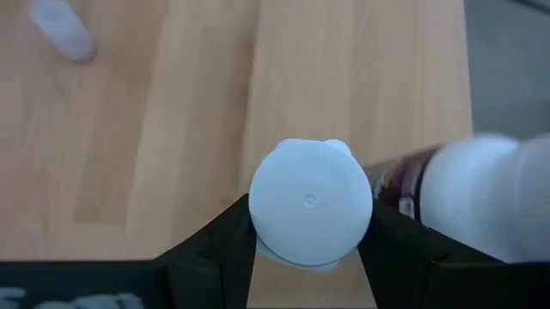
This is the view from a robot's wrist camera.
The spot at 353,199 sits 0.084 metres from the camera.
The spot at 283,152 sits 0.086 metres from the camera.
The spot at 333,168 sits 0.085 metres from the camera.
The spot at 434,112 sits 0.232 metres from the camera.
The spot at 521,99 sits 1.440 metres from the camera.
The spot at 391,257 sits 0.074 metres from the camera.
